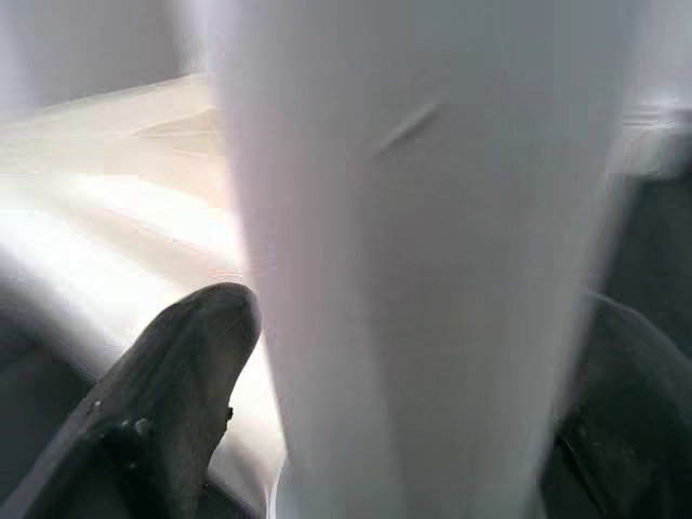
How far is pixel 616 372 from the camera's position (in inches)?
2.62

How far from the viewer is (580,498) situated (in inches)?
2.64

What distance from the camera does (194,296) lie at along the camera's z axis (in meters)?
0.087

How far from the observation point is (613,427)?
0.068 meters

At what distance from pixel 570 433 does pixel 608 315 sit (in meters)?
0.022

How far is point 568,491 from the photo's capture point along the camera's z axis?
6.9cm

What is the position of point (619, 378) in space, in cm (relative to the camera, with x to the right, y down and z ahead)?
(4.1, 1.9, 6.6)

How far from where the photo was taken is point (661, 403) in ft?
0.207

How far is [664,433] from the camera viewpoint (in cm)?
6.3

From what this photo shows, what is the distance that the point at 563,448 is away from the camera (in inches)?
3.08

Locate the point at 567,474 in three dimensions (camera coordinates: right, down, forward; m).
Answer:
(0.036, 0.036, 0.071)

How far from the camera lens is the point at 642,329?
0.233ft

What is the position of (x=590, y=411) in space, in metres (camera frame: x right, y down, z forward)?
(0.037, 0.024, 0.067)
